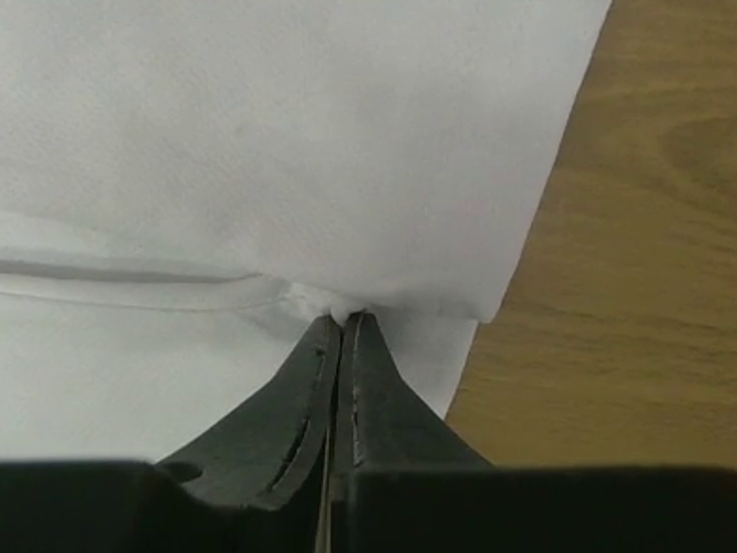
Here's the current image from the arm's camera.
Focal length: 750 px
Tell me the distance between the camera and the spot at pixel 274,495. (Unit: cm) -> 6.6 cm
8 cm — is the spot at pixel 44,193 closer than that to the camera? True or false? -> False
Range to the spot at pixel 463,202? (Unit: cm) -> 14.3 cm
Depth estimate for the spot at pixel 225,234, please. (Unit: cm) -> 14.5 cm
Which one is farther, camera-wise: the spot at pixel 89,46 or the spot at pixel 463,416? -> The spot at pixel 463,416
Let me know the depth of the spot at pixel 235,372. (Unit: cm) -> 16.4 cm
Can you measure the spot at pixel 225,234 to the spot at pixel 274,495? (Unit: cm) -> 8.6 cm
